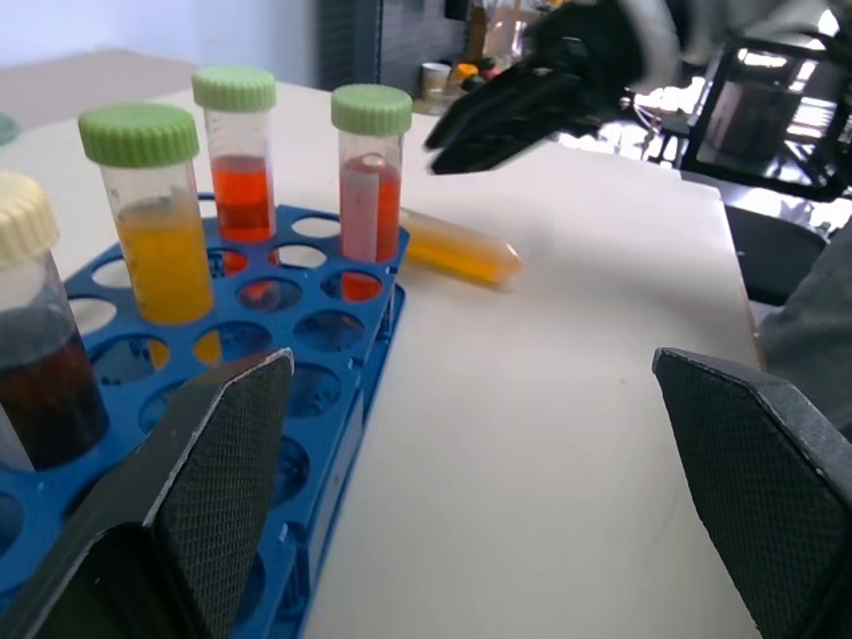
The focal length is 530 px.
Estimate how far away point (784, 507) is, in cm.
6.6
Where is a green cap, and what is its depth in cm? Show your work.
Location: (365, 109)
Edges: (332, 110), (412, 110)
Apparent span = 412 − 332 = 80 px
Real span ≈ 3.5 cm
Distance from the camera = focal length × real span ÷ apparent span = 530 × 3.5 ÷ 80 = 23.2 cm
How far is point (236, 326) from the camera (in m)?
0.209
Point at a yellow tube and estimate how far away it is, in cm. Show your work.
Location: (447, 246)
Edges: (449, 272), (464, 228)
Apparent span = √((464 − 449)² + (272 − 228)²) = 46 px
Real span ≈ 2.9 cm
Distance from the camera = focal length × real span ÷ apparent span = 530 × 2.9 ÷ 46 = 33.4 cm
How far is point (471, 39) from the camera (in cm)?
141.7
